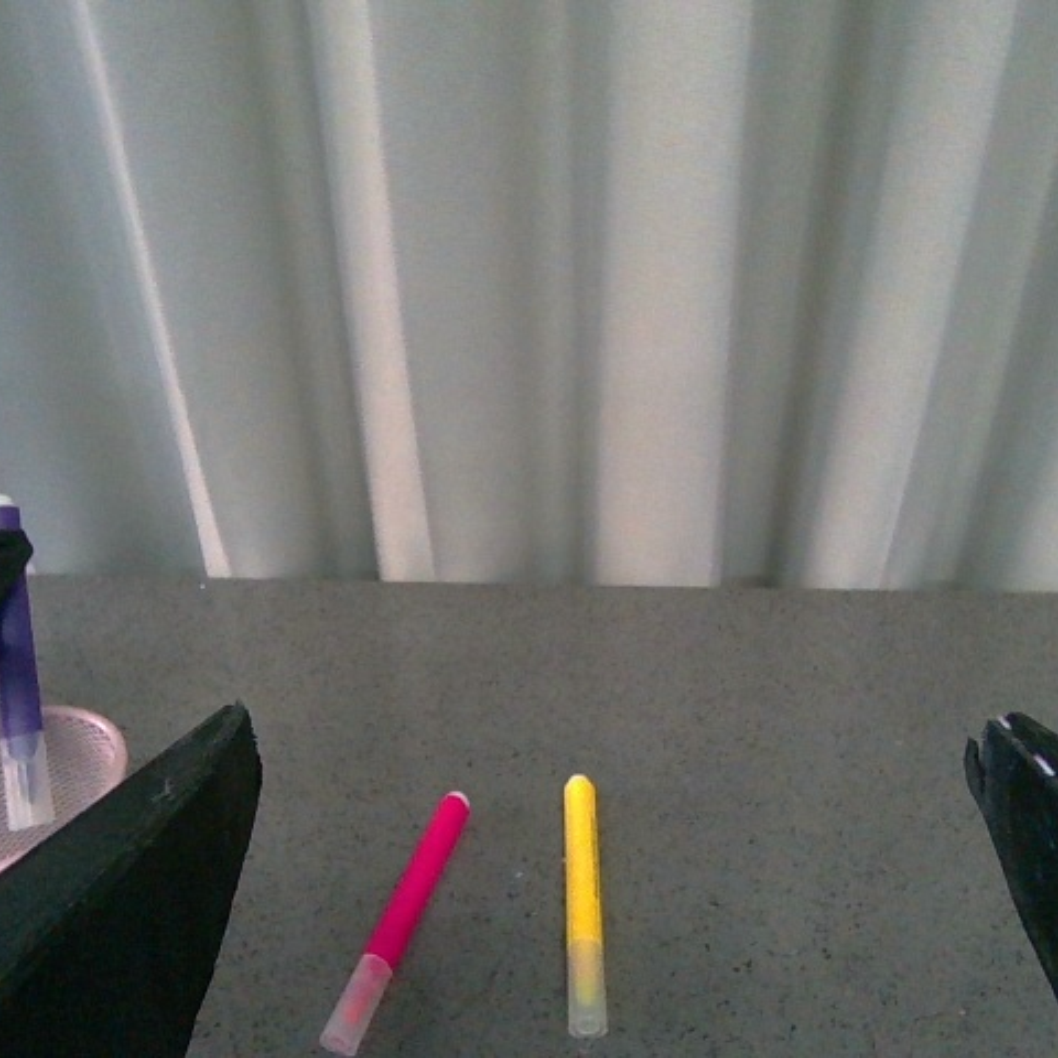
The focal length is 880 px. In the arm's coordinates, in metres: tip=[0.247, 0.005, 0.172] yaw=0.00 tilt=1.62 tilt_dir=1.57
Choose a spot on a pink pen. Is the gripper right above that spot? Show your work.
Pink pen: pixel (386, 946)
Where the gripper would land: below the picture
Gap right in the picture ≈ -0.077 m
Gap up in the picture ≈ 0.174 m
Picture right, in the arm's axes = (cos(yaw), sin(yaw)) = (cos(0.00), sin(0.00)) = (1.000, 0.000)
Picture up, in the arm's axes = (-sin(yaw), cos(yaw)) = (0.000, 1.000)
Move = gap right × picture right + gap up × picture up = -0.077 × (1.000, 0.000) + 0.174 × (0.000, 1.000) = (-0.077, 0.174) m
Target = tip + move = (0.247, 0.005) + (-0.077, 0.174) = (0.170, 0.179) m
Length of the move = √((-0.077)² + 0.174²) = 0.190 m
Lined up (within 0.02 m)? 0.190 ≥ 0.02, so no
